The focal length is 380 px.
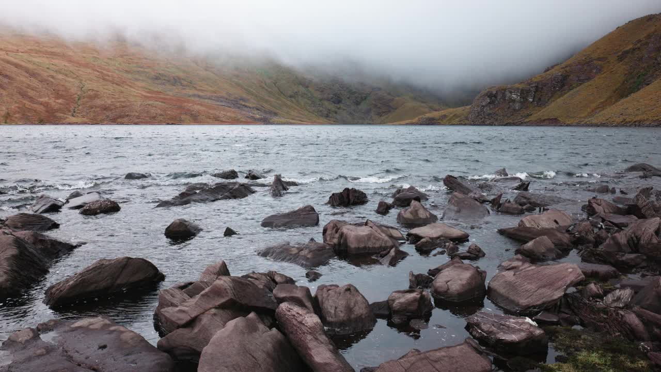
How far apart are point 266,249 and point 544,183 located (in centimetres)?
2974

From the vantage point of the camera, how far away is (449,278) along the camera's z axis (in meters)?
11.8

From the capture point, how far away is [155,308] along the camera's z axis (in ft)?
36.9

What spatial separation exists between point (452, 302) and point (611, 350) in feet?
12.7

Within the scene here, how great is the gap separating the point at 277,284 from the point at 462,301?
550 cm

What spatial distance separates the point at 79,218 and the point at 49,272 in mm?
9137

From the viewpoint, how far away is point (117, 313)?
10836mm

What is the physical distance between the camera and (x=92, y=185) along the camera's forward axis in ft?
111

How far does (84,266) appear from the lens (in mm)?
14398

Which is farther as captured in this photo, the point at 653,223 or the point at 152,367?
the point at 653,223

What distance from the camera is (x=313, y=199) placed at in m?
28.4

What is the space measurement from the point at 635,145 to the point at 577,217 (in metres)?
72.4

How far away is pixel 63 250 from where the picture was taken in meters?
15.7

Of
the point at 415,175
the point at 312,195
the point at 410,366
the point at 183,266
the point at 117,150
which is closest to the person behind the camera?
the point at 410,366

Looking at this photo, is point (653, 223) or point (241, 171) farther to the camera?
point (241, 171)

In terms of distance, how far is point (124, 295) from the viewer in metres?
11.9

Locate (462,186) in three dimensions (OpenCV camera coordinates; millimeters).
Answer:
(10451, 20, 30141)

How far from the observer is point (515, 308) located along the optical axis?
10.6 metres

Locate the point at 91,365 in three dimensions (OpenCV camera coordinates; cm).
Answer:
(-479, 359, 762)

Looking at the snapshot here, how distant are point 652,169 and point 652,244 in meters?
34.0

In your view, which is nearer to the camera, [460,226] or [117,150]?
[460,226]

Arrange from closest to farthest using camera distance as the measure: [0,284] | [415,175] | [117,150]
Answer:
[0,284]
[415,175]
[117,150]

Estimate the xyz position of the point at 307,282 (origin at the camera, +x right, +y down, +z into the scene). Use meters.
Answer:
(-0.79, 3.27, 12.86)
